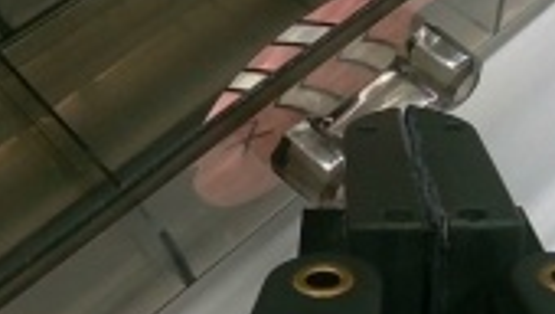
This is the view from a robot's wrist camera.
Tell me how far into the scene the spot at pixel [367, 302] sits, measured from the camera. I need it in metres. Approximately 0.071 m.
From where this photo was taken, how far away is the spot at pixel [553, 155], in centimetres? Estimated at 15.8 cm.
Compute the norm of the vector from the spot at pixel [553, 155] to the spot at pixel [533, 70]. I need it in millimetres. The distance is about 26 mm.
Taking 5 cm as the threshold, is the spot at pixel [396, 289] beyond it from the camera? Yes.
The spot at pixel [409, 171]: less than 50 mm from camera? No.
